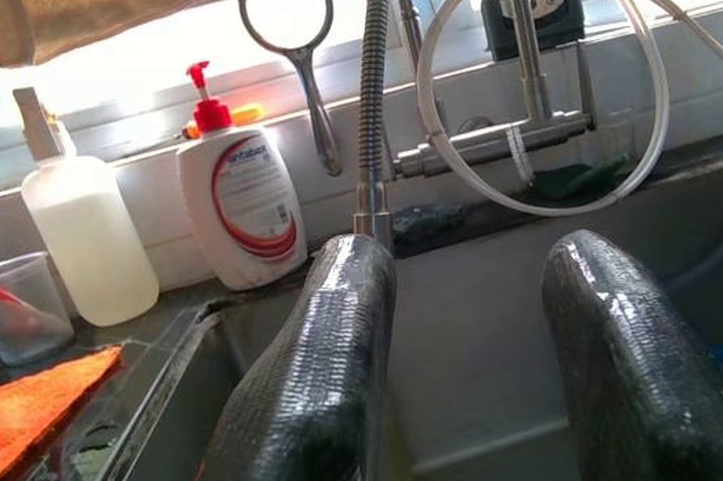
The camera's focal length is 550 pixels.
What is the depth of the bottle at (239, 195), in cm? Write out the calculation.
Physical span ≈ 19.2 cm
Opposite edges: (198, 63), (266, 282)
Span in the image = √((266 − 198)² + (282 − 63)²) = 229 px
Depth = focal length × physical span / span in the image = 550 × 19.2 / 229 = 46.1 cm
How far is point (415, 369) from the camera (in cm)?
51.7
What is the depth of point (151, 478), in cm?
29.8
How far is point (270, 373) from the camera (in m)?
0.062
